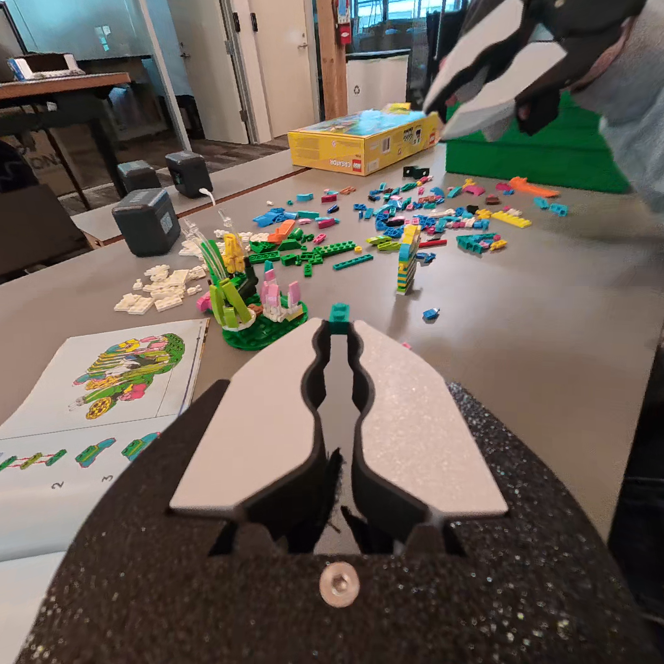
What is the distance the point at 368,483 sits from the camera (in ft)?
0.22

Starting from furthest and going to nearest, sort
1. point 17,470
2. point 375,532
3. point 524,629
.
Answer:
point 17,470, point 375,532, point 524,629

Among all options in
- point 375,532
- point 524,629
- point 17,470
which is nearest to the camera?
point 524,629

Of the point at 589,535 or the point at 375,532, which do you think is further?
the point at 375,532

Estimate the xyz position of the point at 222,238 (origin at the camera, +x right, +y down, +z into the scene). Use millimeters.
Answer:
(-146, -123, 461)

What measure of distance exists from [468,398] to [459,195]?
1.670 feet

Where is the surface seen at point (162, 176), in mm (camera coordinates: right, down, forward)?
(-1727, -1563, 3564)

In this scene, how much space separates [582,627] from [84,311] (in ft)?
1.36

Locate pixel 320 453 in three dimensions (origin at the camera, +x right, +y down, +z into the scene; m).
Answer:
(-0.002, 0.027, 0.074)

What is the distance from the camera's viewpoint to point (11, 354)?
29.7 cm

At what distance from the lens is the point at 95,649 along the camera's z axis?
41mm

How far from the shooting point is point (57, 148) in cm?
214.4

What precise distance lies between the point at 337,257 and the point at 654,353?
29.1cm

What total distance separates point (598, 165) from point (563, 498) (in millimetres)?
577

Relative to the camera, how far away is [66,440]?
0.21m

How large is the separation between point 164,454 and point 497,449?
0.07 m

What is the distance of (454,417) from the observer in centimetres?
8.2

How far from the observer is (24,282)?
0.40m

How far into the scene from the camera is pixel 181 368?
266 mm

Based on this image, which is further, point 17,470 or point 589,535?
point 17,470

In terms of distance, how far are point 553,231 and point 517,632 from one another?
460mm

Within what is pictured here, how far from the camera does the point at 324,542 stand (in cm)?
16.0

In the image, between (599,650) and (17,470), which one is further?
(17,470)
